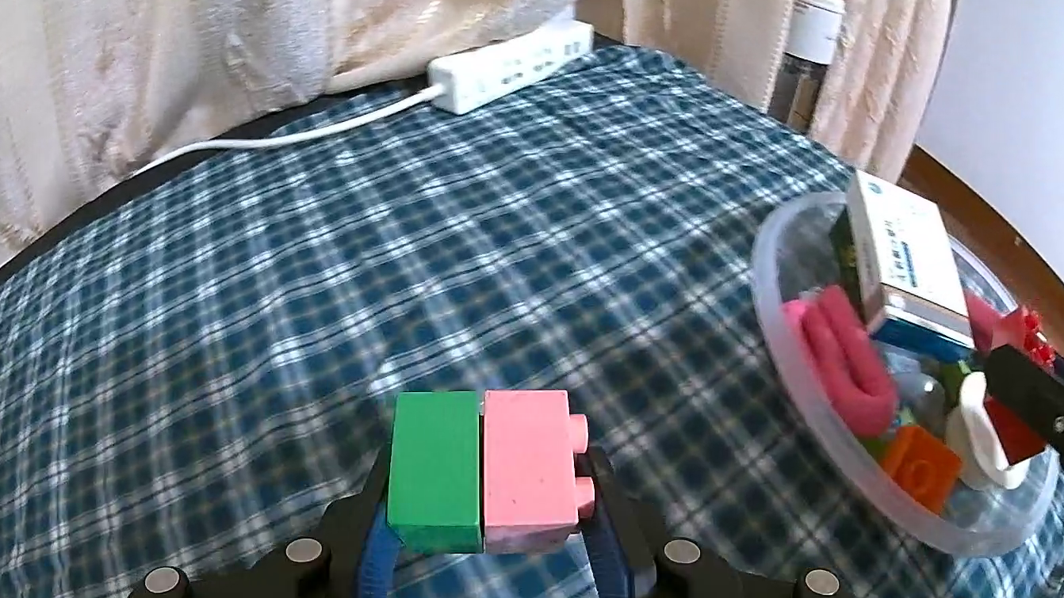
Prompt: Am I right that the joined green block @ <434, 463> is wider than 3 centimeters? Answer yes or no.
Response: No.

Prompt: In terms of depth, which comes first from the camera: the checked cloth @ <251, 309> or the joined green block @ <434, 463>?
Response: The joined green block.

